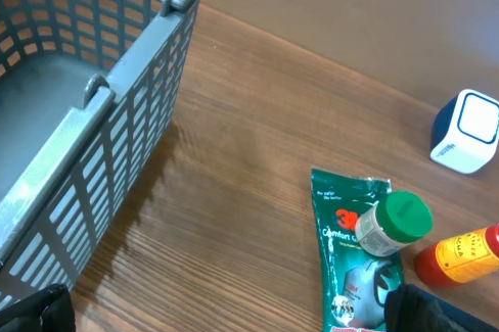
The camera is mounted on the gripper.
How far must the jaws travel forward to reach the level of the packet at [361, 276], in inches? Around 11 inches.
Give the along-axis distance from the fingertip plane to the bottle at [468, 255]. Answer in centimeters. Around 26 centimeters.
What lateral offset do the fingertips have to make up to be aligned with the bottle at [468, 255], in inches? 11 inches to the right.
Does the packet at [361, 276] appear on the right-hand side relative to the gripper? Yep.
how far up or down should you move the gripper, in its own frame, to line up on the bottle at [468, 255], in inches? 7 inches down.
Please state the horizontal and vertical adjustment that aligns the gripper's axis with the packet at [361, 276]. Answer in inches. 7 inches to the right, then 9 inches down.
